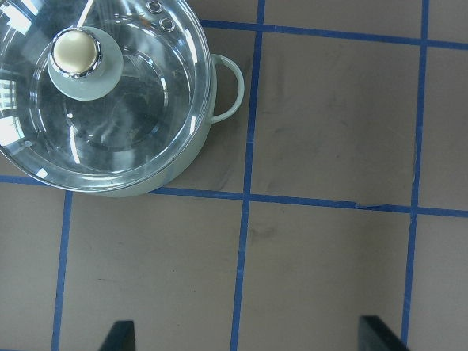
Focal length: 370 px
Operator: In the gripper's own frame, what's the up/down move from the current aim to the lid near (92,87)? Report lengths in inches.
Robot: Up 5.4 inches.
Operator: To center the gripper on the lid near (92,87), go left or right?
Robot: Left.
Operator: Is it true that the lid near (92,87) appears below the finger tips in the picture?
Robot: No.
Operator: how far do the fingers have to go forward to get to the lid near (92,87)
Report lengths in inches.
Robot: 7.5 inches.
